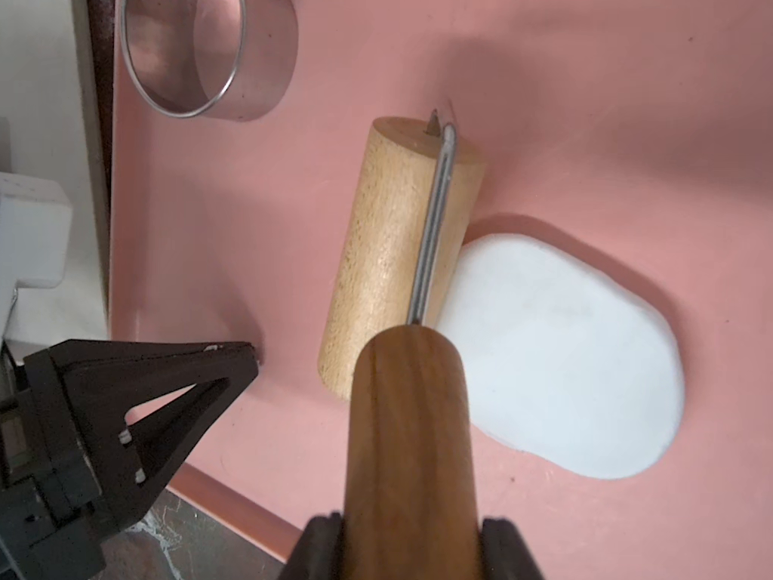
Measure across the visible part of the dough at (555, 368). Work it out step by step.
Actual size ≈ 7.3 cm
Endpoints: (517, 448), (602, 273)
Size in pixels = √((602 - 517)² + (448 - 273)²) = 195 px
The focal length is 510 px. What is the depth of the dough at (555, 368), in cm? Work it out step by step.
Depth = focal length · actual size / size in pixels = 510 · 7.3 / 195 = 19.1 cm
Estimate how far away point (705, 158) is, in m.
0.161
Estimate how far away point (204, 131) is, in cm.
25.3
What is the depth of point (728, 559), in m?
0.173
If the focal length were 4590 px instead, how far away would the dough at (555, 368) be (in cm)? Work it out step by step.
Depth = focal length · actual size / size in pixels = 4590 · 7.3 / 195 = 171.8 cm
